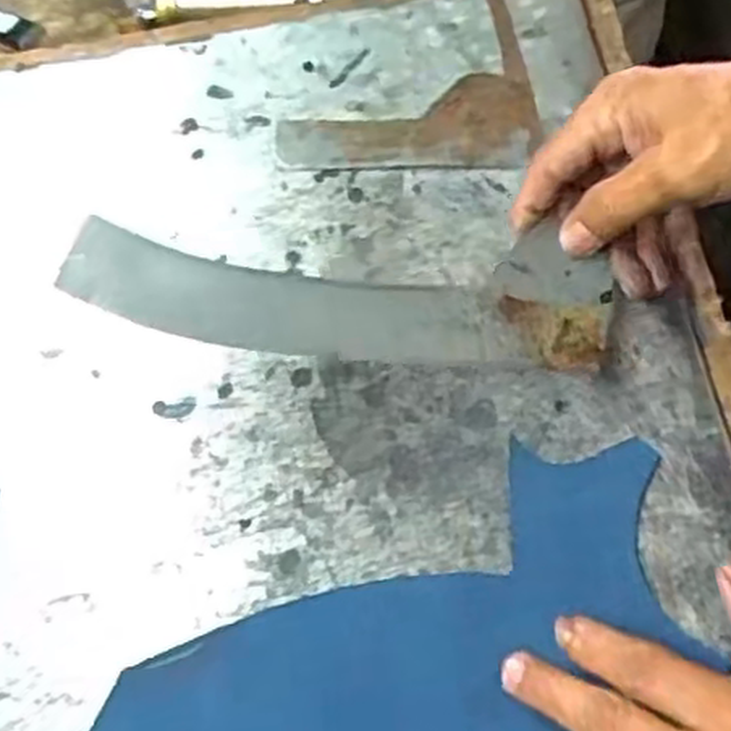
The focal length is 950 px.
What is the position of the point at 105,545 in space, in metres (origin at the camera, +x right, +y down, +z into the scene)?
(-0.112, 0.077, 0.429)

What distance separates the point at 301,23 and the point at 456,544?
1.057 feet

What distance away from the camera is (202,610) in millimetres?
412

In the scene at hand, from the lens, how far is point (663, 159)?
0.368 meters

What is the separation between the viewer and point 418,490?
0.427 m

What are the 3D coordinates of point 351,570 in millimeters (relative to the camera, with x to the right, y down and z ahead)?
(-5, 86, 414)

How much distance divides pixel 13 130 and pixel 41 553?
253 millimetres

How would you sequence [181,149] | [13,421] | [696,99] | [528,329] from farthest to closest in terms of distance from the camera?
[181,149] > [13,421] > [528,329] > [696,99]

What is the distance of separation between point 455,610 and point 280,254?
19.6 centimetres

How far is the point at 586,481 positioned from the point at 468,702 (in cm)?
10.4

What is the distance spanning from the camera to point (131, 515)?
17.11 inches

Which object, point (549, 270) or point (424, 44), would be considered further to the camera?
point (424, 44)

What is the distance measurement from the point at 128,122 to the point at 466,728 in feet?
1.201

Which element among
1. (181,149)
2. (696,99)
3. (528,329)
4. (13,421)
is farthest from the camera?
(181,149)

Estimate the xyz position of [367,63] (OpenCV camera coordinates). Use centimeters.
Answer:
(0.1, -17.3, 53.6)

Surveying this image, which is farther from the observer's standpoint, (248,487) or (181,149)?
(181,149)

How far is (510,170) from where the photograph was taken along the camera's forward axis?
0.495 metres

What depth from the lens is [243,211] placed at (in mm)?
504

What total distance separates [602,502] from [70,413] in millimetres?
248

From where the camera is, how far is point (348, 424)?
44.4cm

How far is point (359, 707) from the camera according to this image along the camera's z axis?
0.391m

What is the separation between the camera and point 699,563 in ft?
1.307

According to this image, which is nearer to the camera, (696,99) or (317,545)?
(696,99)
